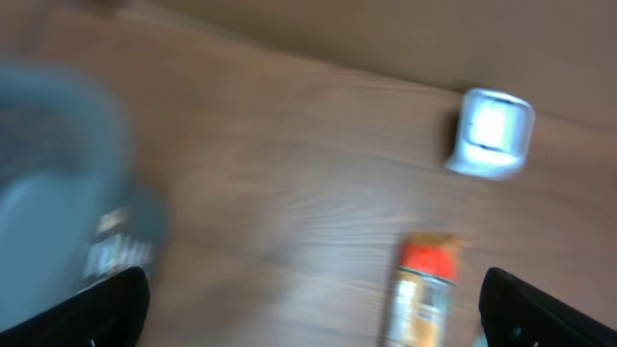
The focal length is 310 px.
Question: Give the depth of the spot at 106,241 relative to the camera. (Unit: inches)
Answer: roughly 17.3 inches

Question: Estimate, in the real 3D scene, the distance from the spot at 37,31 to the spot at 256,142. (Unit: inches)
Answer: roughly 17.2 inches

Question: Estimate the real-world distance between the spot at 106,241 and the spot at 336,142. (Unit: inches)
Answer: roughly 15.1 inches

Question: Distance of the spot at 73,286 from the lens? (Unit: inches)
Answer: roughly 16.5 inches

